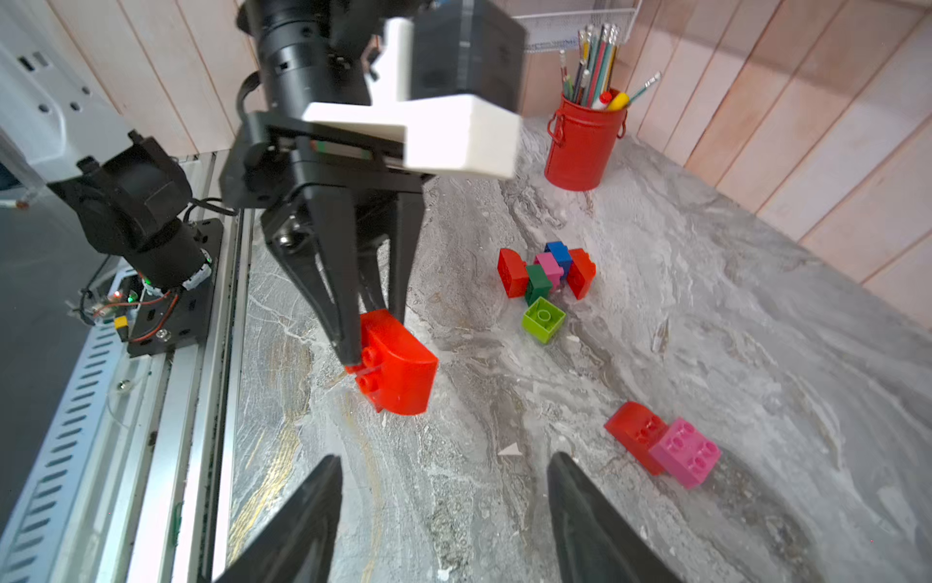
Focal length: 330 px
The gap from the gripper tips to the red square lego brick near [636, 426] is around 23.9 centimetres.
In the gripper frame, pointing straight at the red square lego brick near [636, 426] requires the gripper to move down.
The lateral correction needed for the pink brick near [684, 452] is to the right.
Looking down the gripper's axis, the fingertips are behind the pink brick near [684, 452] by 10.1 centimetres.
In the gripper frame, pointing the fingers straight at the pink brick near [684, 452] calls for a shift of 17.2 centimetres to the right and 11.9 centimetres down.
